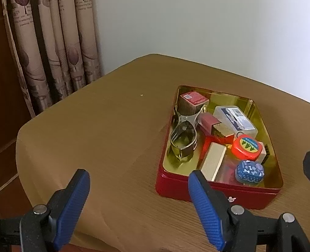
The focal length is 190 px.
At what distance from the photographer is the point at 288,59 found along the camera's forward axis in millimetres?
472

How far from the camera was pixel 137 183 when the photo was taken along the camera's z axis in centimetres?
26.3

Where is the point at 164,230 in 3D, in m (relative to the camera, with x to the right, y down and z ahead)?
(0.014, 0.131, 0.210)

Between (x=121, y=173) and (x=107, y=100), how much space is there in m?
0.211

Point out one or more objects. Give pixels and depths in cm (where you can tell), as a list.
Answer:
- blue patterned case (249,170): 22.5 cm
- red round tape measure (246,147): 25.8 cm
- gold bar (213,165): 25.2 cm
- metal clip (183,138): 30.4 cm
- clear plastic box (233,118)
- red tin (248,199): 21.6 cm

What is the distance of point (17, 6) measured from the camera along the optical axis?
1.440 ft

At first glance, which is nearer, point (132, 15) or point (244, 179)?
point (244, 179)

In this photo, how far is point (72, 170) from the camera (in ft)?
0.895

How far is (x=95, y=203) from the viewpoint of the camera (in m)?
0.243

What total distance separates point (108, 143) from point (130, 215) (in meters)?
0.139

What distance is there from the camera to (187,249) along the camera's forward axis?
7.46 inches

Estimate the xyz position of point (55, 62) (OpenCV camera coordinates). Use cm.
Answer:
(-41.9, -26.7, 68.2)

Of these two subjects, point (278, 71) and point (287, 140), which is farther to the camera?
point (278, 71)

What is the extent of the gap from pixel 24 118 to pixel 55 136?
0.643 metres

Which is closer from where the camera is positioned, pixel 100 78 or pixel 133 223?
pixel 133 223

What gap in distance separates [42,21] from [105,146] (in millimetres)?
613

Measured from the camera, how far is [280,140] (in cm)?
34.4

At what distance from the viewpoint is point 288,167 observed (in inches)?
11.27
